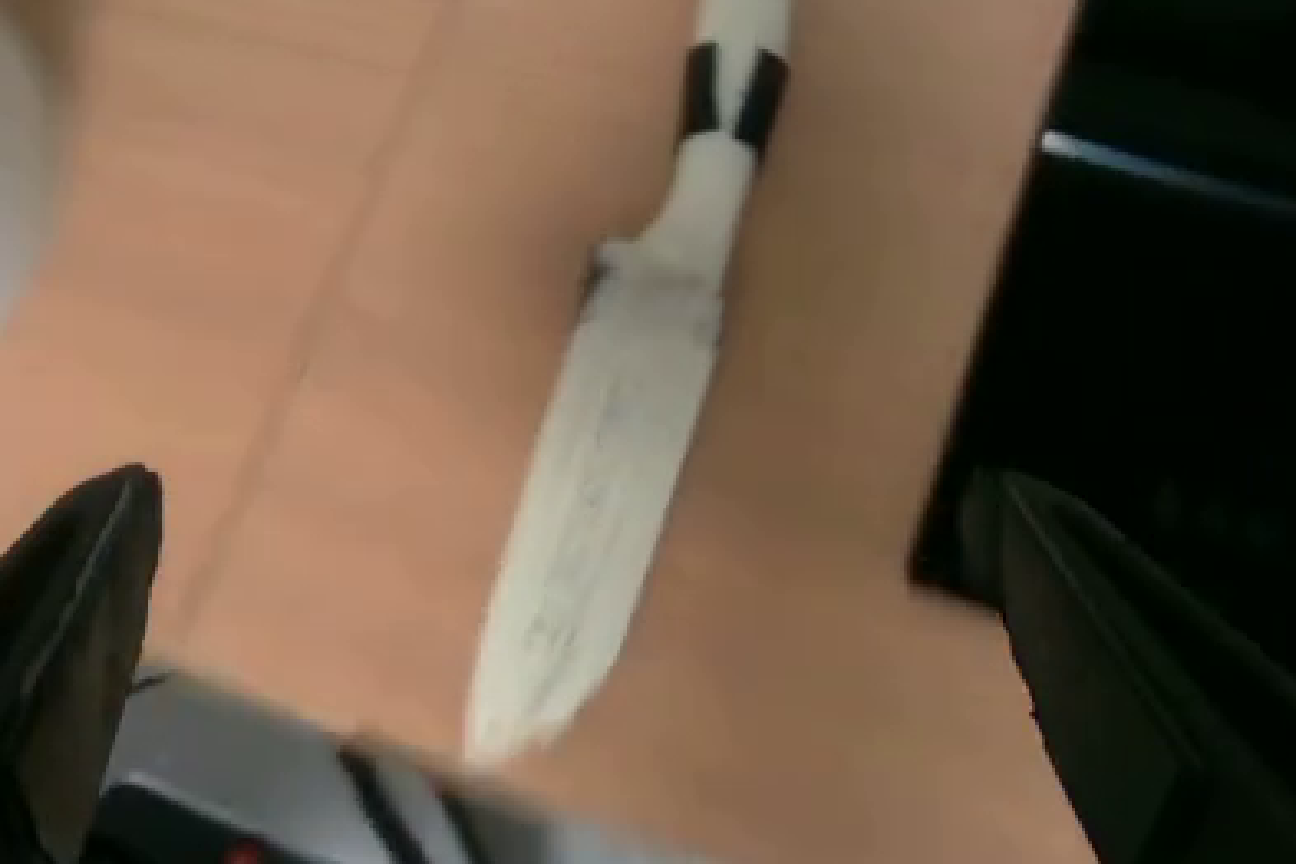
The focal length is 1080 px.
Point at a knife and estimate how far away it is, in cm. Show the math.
Pixel: (634, 420)
Edge pixels: (574, 332), (712, 377)
Apparent size = √((712 - 574)² + (377 - 332)²) = 145 px
Physical size ≈ 4.3 cm
Distance from the camera = focal length · physical size / apparent size = 1080 · 4.3 / 145 = 32.0 cm
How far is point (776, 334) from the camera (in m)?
0.320
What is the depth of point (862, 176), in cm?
32.7
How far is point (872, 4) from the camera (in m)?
0.340
